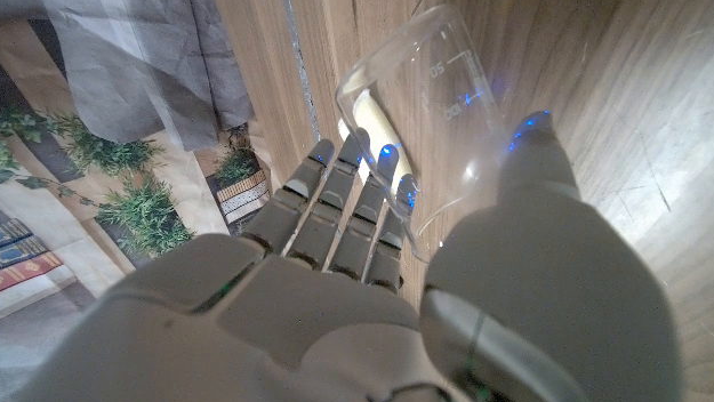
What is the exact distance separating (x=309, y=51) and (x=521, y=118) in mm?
250

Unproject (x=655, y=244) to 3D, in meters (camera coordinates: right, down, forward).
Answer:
(0.170, 0.023, 0.141)

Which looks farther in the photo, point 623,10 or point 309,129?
point 309,129

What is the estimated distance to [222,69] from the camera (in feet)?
1.67

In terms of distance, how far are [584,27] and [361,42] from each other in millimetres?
168

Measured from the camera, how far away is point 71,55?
0.39 m

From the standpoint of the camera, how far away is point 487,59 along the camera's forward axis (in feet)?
0.54

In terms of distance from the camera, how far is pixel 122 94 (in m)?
0.43

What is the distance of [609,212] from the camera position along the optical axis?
15.1 cm

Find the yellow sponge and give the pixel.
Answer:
(368,117)

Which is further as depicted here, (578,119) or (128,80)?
(128,80)

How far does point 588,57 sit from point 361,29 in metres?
0.17

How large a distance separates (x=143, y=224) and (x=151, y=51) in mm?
292

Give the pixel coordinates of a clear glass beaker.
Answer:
(431, 122)

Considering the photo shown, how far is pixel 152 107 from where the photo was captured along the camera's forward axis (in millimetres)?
452

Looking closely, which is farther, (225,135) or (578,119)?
(225,135)

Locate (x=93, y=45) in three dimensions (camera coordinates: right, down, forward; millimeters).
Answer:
(-399, -217, 400)

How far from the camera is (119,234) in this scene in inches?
19.26

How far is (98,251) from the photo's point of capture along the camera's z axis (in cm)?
47.7
